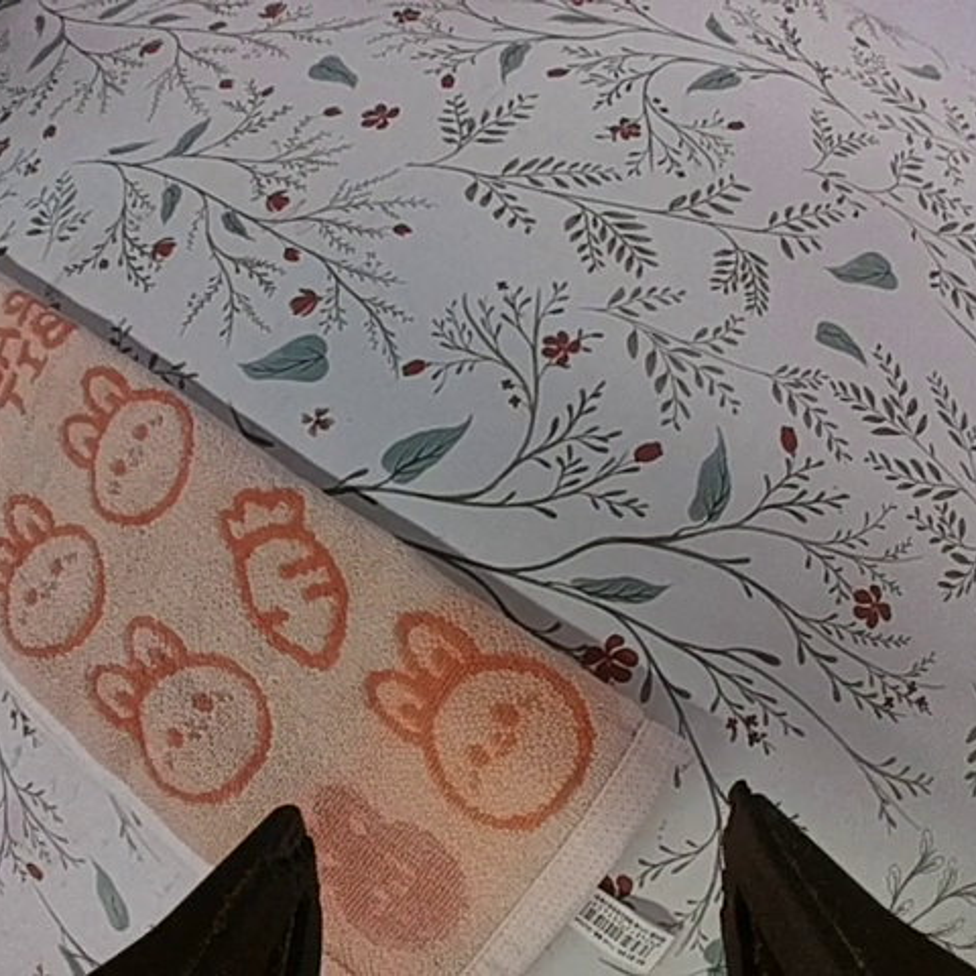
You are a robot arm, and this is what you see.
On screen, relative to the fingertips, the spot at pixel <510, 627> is higher.
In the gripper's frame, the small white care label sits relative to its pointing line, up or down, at 11.5 cm down.
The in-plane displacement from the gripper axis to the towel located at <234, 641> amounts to 8.8 cm to the left and 4.5 cm down.
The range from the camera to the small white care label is 17.9 cm.
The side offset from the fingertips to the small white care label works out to 3.4 cm to the right.
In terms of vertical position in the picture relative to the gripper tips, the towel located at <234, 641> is further up.
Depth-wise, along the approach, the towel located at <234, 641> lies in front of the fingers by 10.1 cm.
